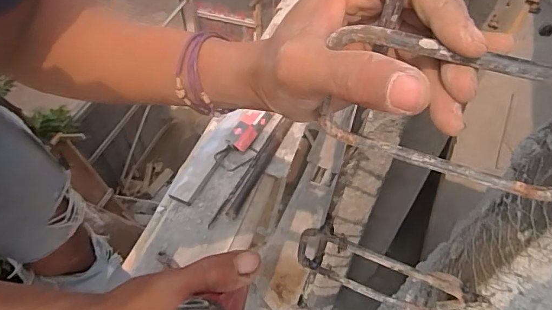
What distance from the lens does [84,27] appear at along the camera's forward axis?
29.9 cm

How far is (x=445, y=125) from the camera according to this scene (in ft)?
0.61

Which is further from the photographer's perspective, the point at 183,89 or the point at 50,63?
the point at 50,63

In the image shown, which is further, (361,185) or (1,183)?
(361,185)

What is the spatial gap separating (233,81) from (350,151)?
0.293 feet

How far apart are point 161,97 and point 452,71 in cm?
18.6

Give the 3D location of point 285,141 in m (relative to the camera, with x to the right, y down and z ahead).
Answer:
(0.036, -0.051, 1.518)

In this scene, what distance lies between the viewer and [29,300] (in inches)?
11.29

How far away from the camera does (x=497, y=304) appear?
350 millimetres

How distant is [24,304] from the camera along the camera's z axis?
0.28 metres

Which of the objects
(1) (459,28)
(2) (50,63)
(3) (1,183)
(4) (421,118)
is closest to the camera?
(1) (459,28)

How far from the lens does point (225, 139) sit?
4.794 feet

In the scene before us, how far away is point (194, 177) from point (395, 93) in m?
1.29

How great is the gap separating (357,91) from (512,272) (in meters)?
0.22

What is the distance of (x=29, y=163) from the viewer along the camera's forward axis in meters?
0.60

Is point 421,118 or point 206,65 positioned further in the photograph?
point 421,118

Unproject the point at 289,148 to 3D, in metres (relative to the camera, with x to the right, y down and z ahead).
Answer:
(0.050, -0.028, 1.494)

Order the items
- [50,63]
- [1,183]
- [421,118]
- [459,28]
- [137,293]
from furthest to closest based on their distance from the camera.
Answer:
[421,118]
[1,183]
[50,63]
[137,293]
[459,28]

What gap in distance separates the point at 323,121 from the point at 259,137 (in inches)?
49.22

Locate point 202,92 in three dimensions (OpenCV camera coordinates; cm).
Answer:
(-4.5, -4.0, 26.7)

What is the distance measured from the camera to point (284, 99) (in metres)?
0.20

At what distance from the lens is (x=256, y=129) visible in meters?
1.48

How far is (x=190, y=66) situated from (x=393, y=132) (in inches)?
23.70
